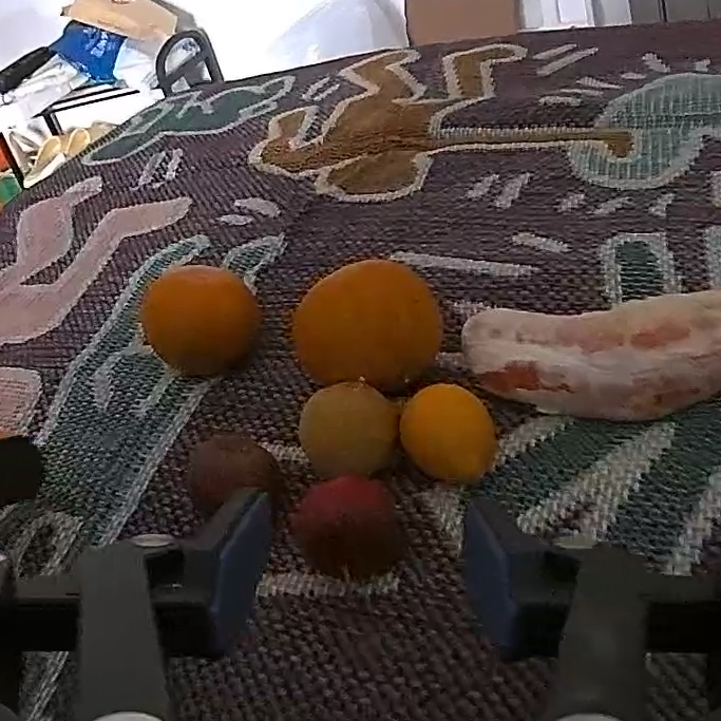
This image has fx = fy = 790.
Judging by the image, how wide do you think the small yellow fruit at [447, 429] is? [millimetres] It measures about 23mm.
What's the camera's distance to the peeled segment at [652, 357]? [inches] Depth: 7.3in.
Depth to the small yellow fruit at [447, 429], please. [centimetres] About 18.9cm.
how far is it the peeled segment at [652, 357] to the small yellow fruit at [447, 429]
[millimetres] I'd say 54mm.
